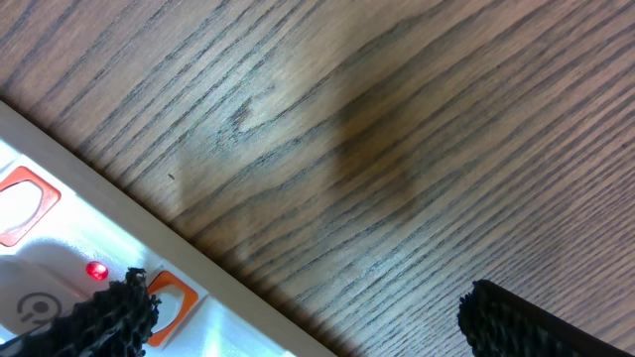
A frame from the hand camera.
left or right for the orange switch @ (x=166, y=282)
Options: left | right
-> left
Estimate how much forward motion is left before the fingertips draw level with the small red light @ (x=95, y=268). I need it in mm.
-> 7 millimeters.
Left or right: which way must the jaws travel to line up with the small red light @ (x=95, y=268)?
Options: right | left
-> left
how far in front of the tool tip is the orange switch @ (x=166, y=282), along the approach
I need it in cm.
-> 1.0 centimeters.
